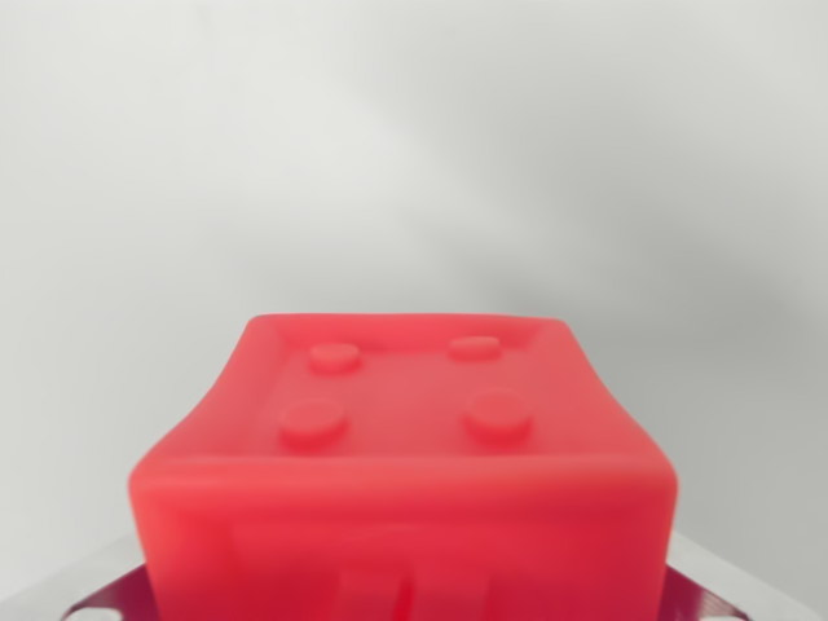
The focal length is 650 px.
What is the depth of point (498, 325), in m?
0.103
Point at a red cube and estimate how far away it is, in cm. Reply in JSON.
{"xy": [371, 466], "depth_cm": 6.7}
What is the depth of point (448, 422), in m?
0.076
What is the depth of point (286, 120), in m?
0.230
